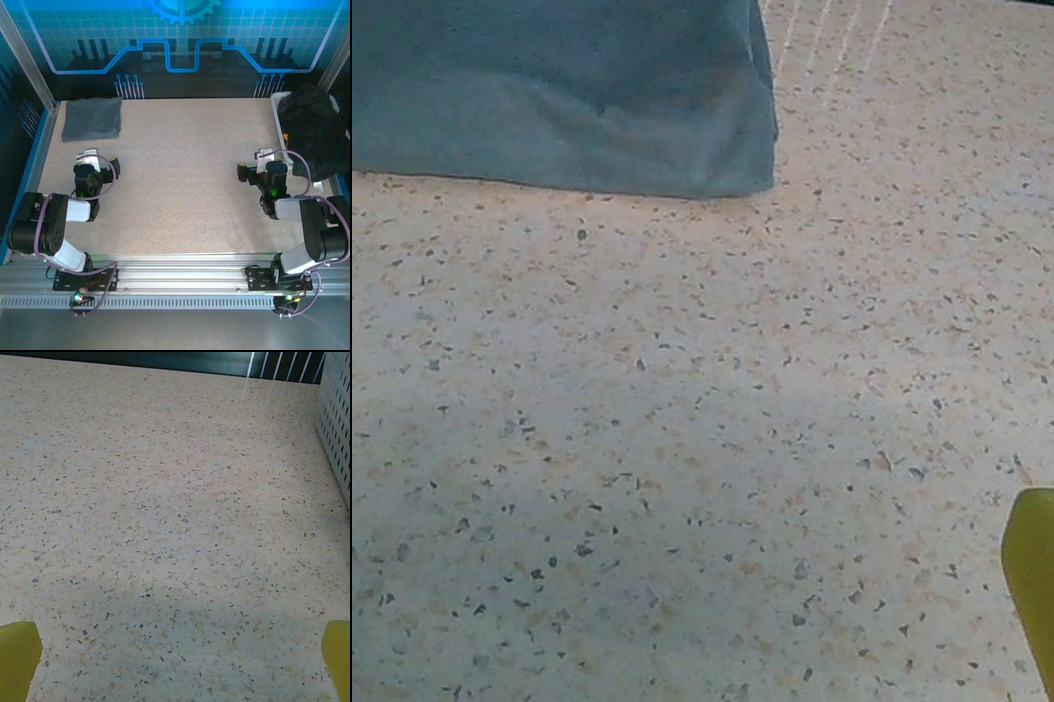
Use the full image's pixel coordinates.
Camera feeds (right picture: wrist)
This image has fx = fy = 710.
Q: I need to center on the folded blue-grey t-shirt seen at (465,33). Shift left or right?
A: left
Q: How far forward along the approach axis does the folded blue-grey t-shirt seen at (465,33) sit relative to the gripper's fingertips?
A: 20.7 cm
